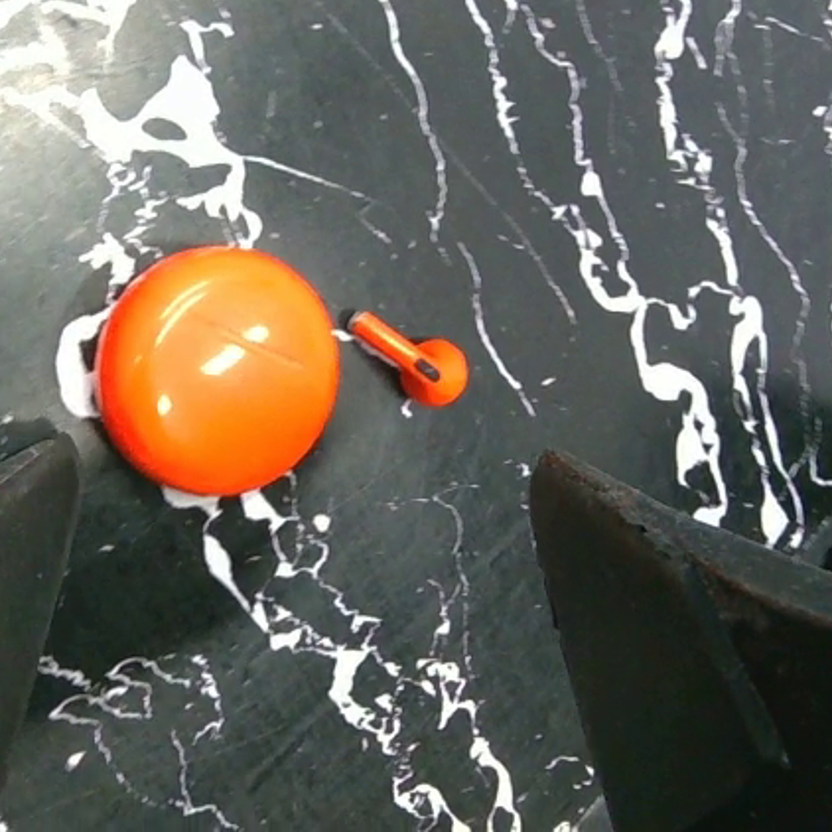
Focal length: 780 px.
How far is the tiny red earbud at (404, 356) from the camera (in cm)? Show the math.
Actual span ≈ 3.2 cm
Edge pixels: (347, 328), (464, 386)
Span in pixels = √((464 - 347)² + (386 - 328)²) = 131 px
Depth = focal length · actual span / span in pixels = 780 · 3.2 / 131 = 19.1 cm
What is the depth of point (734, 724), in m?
0.074
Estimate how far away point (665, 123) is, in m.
0.233
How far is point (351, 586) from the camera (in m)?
0.189
